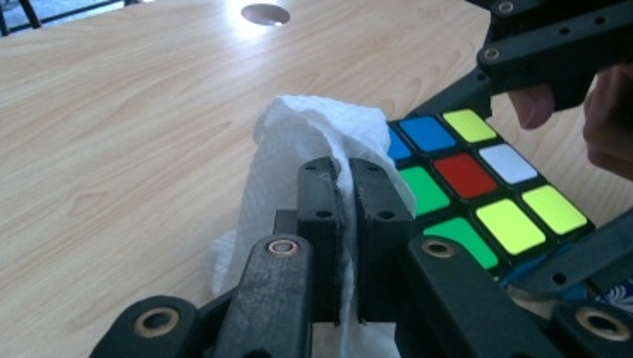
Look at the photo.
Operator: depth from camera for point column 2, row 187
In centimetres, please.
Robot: 19.4 cm
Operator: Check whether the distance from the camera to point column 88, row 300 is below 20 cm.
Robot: yes
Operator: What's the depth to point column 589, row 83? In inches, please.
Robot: 5.9 in
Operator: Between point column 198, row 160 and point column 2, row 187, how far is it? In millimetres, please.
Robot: 104 mm
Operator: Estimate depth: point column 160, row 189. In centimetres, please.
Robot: 20.9 cm
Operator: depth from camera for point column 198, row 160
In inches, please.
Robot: 9.0 in
